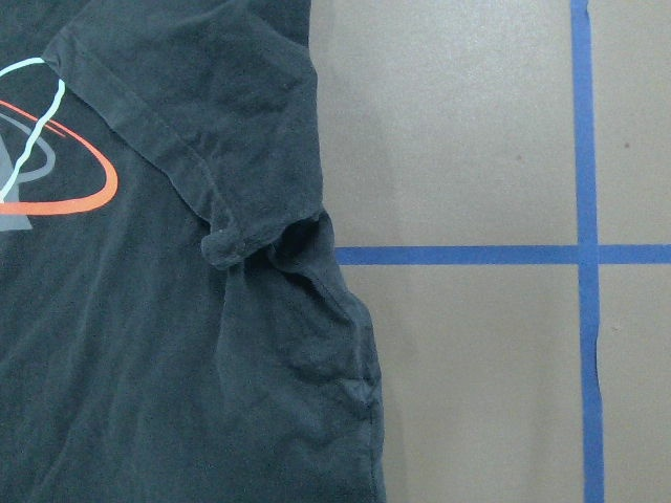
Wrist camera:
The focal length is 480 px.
<question>Where along the depth axis is point (326, 421), counting from the camera, in cm? Number only.</question>
<answer>25.2</answer>
<question>Distance from point (500, 94) to point (627, 170), in cm? Number only.</question>
<answer>7.6</answer>
<question>Distance from point (544, 139) to point (334, 28), in cm? Number only.</question>
<answer>13.1</answer>
